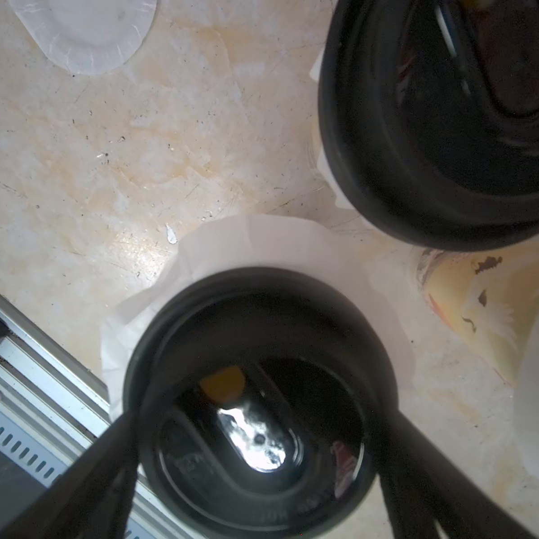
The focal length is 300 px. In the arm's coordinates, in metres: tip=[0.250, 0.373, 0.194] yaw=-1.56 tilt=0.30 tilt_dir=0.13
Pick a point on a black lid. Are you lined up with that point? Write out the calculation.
Black lid: at (259, 396)
Going straight down, the gripper lands at: (256, 436)
Gap right in the image: about 0.001 m
Gap up in the image: about 0.017 m
Image right, in the arm's axes = (cos(yaw), sin(yaw)) = (cos(-1.56), sin(-1.56)) = (0.011, -1.000)
Image up, in the arm's axes = (-sin(yaw), cos(yaw)) = (1.000, 0.011)
Move = gap right * image right + gap up * image up = 0.001 * (0.011, -1.000) + 0.017 * (1.000, 0.011) = (0.017, -0.001) m
Target = tip + move = (0.250, 0.373) + (0.017, -0.001) = (0.267, 0.372) m
Distance to move = sqrt(0.017^2 + (-0.001)^2) = 0.017 m
Lined up (within 0.02 m)? 0.017 < 0.02, so yes
